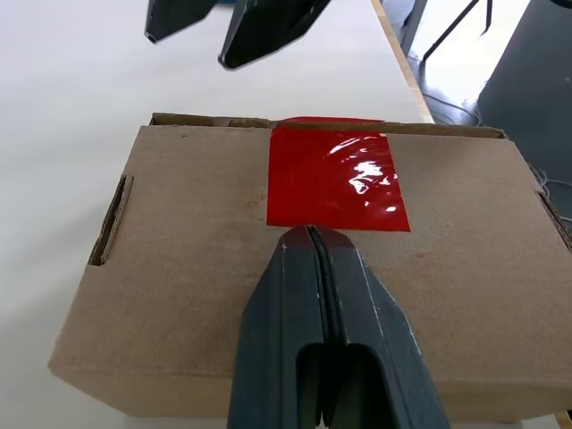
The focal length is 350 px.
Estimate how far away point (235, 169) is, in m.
0.12
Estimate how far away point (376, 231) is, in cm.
10.8
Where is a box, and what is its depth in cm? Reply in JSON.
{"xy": [214, 268], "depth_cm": 9.7}
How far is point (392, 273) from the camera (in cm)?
9.9
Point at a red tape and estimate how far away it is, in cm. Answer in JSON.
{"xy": [336, 183], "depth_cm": 12.1}
